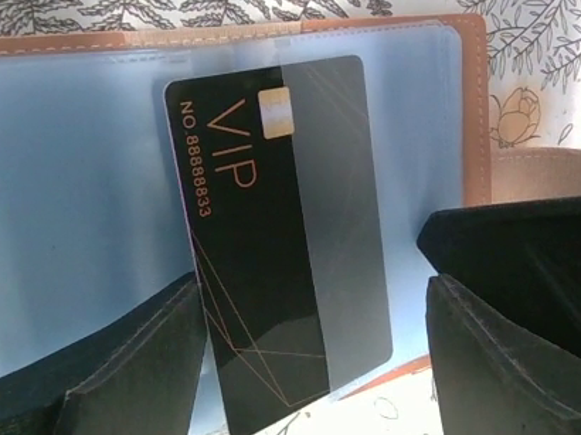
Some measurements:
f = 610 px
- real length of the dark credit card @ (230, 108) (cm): 8.5
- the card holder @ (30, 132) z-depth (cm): 12.5
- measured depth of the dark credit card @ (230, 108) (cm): 13.3
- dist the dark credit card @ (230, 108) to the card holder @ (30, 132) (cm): 4.1
